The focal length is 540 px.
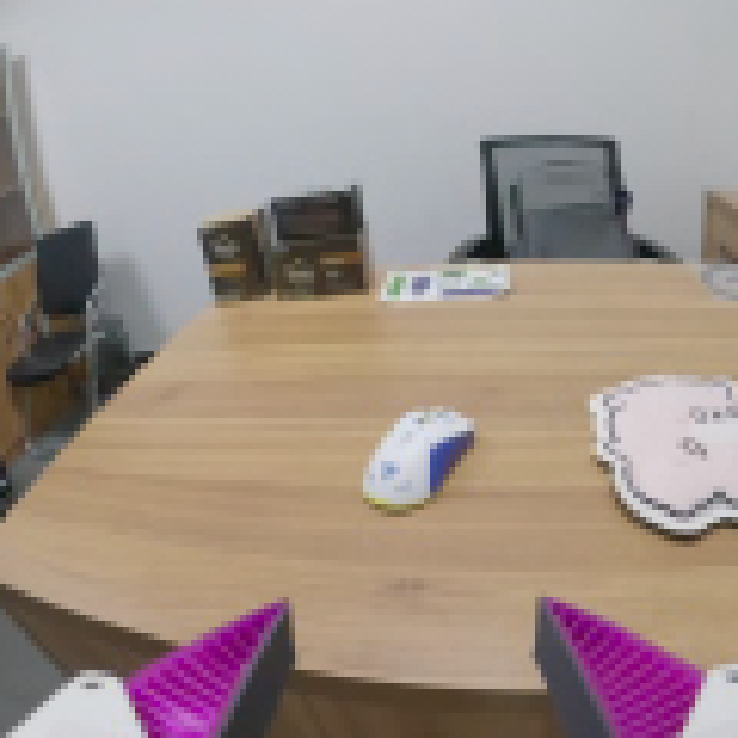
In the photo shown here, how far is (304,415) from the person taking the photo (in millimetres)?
570

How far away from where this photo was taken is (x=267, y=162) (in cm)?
202.3

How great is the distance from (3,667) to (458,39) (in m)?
2.49

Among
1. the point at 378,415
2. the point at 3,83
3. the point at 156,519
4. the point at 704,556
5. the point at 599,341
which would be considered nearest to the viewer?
the point at 704,556

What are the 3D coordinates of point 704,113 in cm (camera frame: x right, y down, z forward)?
(119.7, -95.8, 151.3)

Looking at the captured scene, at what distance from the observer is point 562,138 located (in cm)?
144.7

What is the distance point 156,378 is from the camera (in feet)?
2.35

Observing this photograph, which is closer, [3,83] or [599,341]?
[599,341]

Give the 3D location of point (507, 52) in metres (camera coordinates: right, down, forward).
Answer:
(0.467, -1.128, 1.617)

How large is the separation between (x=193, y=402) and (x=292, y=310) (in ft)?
0.89

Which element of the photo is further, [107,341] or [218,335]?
[107,341]

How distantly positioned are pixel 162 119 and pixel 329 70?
2.484 feet

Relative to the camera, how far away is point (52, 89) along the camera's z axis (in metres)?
2.00

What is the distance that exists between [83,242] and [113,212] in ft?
0.96

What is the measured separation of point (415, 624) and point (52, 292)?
242.3 cm

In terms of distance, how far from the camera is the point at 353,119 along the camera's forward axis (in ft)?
6.13

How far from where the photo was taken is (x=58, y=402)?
238.9 centimetres

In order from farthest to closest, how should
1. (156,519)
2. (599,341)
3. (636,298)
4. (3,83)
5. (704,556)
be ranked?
(3,83) > (636,298) > (599,341) > (156,519) > (704,556)

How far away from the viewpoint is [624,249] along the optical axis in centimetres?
132.8

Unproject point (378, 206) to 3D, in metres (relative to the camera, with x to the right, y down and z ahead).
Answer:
(0.030, -0.632, 2.019)

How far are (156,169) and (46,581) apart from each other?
6.995 ft

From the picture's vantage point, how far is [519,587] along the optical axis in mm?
335

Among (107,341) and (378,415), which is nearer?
(378,415)
